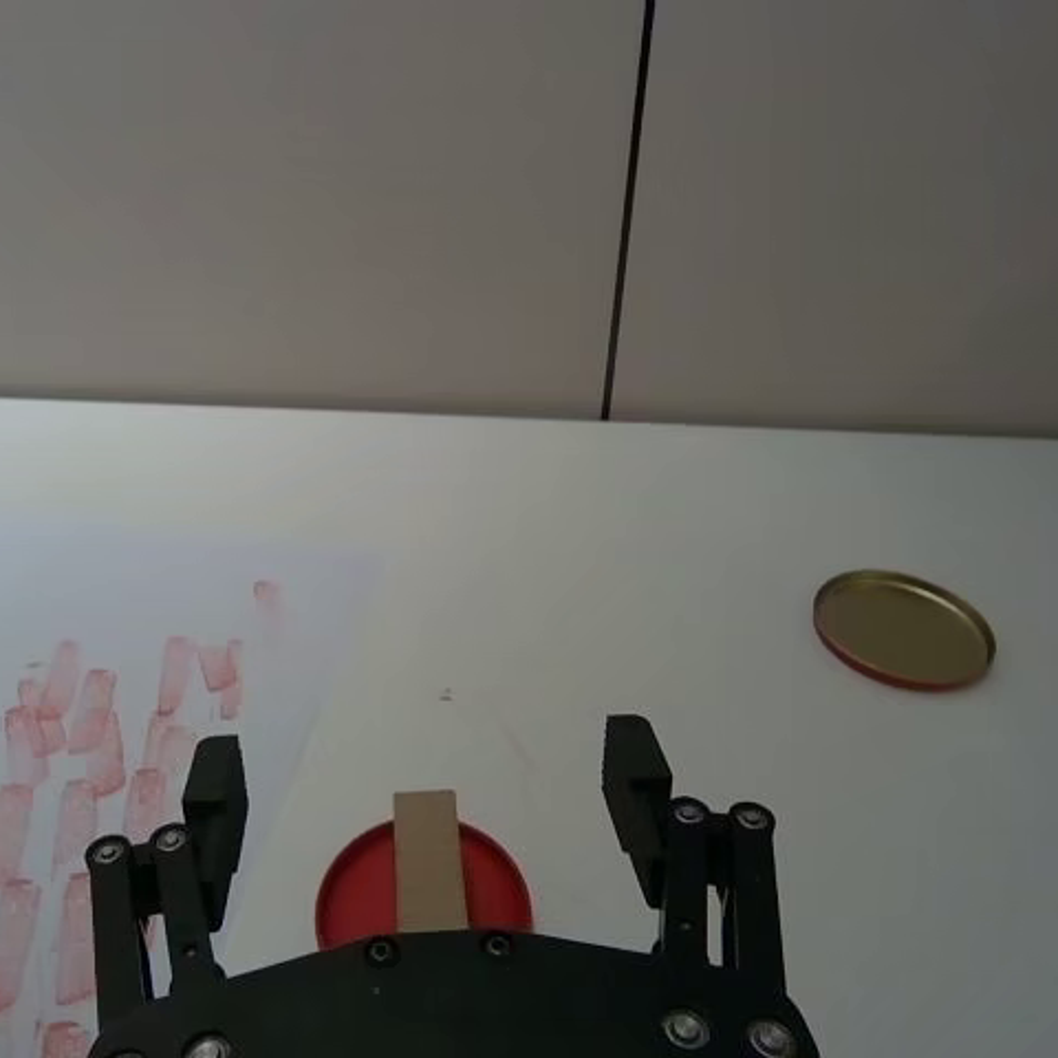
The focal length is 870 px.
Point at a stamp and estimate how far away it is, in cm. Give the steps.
Pixel: (426, 856)
Endpoints: (396, 863), (462, 859)
Span in the image = √((462 − 396)² + (863 − 859)²) = 66 px
Real span ≈ 1.8 cm
Depth = focal length × real span ÷ span in the image = 870 × 1.8 ÷ 66 = 23.7 cm
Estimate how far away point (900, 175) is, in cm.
38.1
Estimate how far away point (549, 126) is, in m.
0.39
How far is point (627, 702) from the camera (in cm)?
33.2
